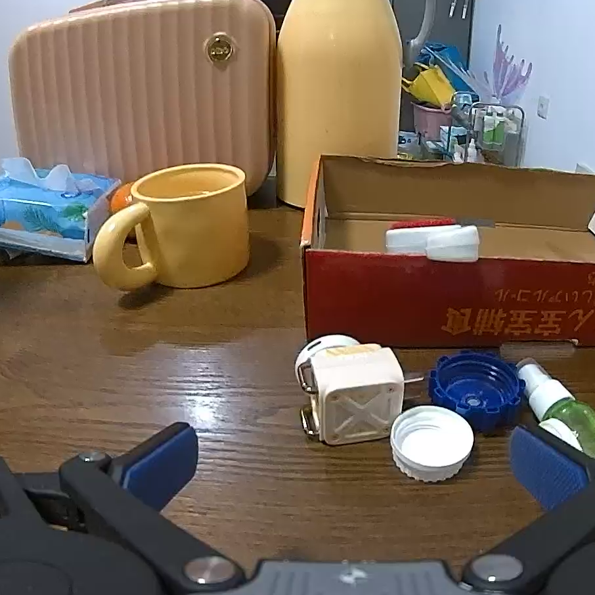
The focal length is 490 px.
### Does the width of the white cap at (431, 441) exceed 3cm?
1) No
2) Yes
2) Yes

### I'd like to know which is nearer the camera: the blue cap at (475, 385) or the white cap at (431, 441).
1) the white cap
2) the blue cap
1) the white cap

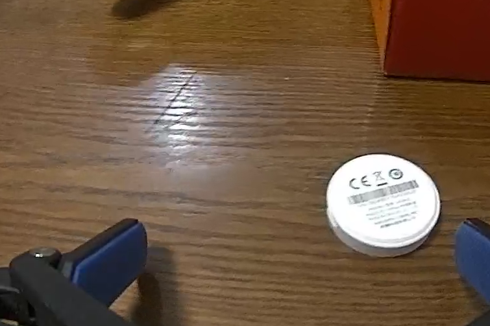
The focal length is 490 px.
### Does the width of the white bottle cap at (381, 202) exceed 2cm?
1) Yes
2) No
1) Yes

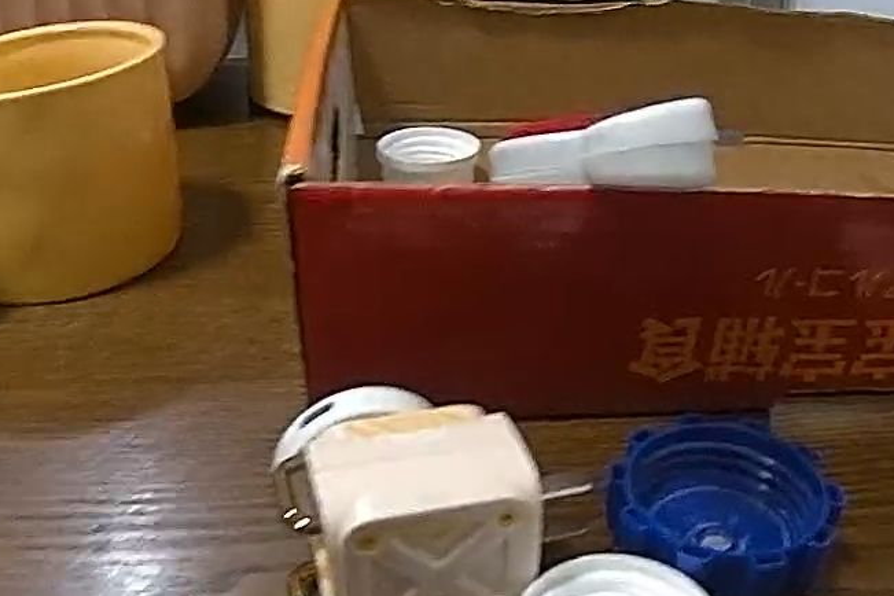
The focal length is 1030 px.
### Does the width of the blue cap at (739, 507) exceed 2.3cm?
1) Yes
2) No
1) Yes

